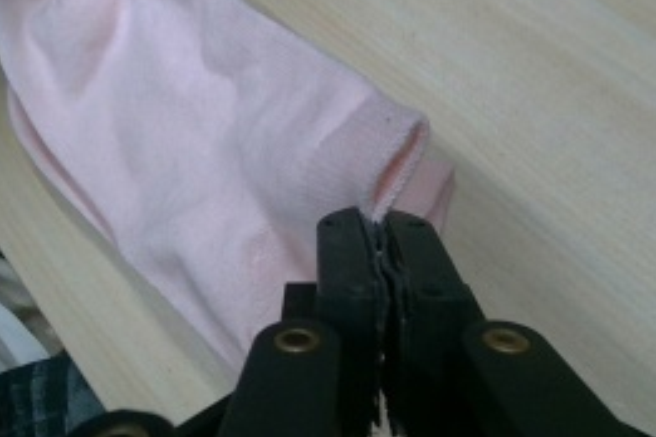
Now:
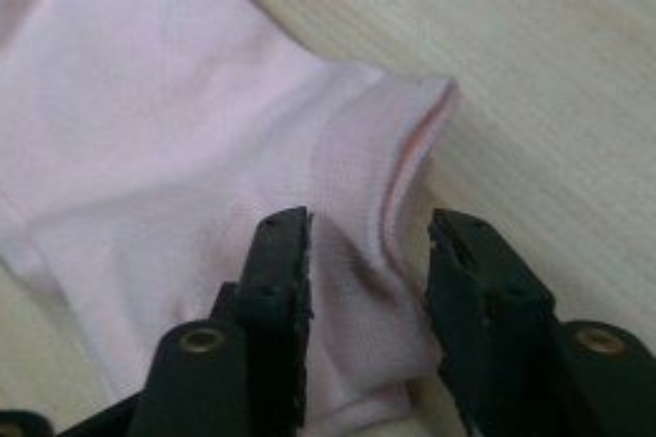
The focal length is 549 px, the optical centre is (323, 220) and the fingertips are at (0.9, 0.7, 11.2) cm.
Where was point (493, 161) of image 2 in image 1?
[503, 180]
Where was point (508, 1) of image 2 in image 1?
[511, 61]
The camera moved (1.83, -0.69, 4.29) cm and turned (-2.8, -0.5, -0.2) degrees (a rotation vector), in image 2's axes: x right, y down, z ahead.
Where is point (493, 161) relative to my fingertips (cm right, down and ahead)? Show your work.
Match in image 1: (503, 180)
Lens distortion: small
Without the rotation = (503, 180) rotated by (2.8, 0.5, 0.2) degrees = (509, 153)
Shift in x = 509 - 493 = 16 px
Pixels from centre = 509 - 323 = 186 px
Depth = (focal length * move right - pixels from centre * move ahead) / shift = (549 * 1.83 - 186 * 4.29) / 16 = (1004.67 - 797.94) / 16 = 206.73 / 16 = 12.9 cm
Right of the camera = (x - centre x) * depth / focal length = (493 - 323) * 12.9 / 549 = 4.0 cm
Down from the camera = (y - centre y) * depth / focal length = (161 - 220) * 12.9 / 549 = -1.4 cm
Offset = (right, down, depth) - fingertips = (4.0, -1.4, 12.9) - (0.9, 0.7, 11.2) = (3.1, -2.1, 1.7) cm
Would the fingertips close on that exact spot? no
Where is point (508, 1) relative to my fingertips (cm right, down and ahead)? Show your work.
Match in image 1: (511, 61)
Lens distortion: small
Without the rotation = (511, 61) rotated by (2.8, 0.5, 0.2) degrees = (520, 32)
Shift in y = 32 - 1 = 31 px
Pixels from centre = 32 - 220 = -188 px
Depth = (focal length * move down - pixels from centre * move ahead) / shift = (549 * (-0.69) - (-188) * 4.29) / 31 = (-378.81 - (-806.52)) / 31 = 427.71 / 31 = 13.8 cm
Right of the camera = (x - centre x) * depth / focal length = (508 - 323) * 13.8 / 549 = 4.7 cm
Down from the camera = (y - centre y) * depth / focal length = (1 - 220) * 13.8 / 549 = -5.5 cm
Offset = (right, down, depth) - fingertips = (4.7, -5.5, 13.8) - (0.9, 0.7, 11.2) = (3.8, -6.2, 2.6) cm
Would the fingertips close on that exact spot? no
